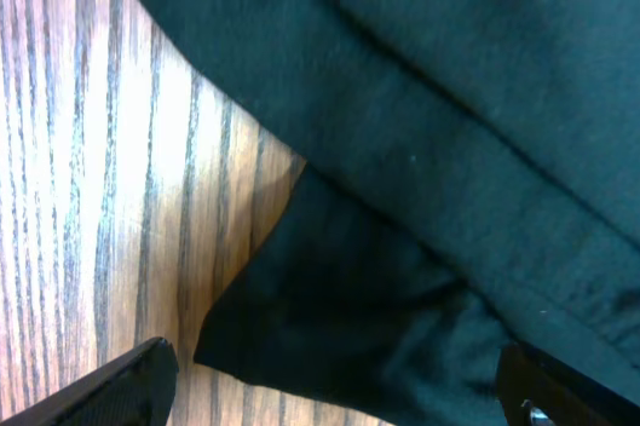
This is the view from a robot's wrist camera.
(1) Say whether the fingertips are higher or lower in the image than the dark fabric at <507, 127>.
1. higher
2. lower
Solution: 2
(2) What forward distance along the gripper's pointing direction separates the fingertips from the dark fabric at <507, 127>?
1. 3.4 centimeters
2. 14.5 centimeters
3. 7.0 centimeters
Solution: 1
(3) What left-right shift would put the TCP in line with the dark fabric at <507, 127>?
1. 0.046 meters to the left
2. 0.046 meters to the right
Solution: 2
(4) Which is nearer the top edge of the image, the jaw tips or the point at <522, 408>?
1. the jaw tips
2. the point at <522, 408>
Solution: 1
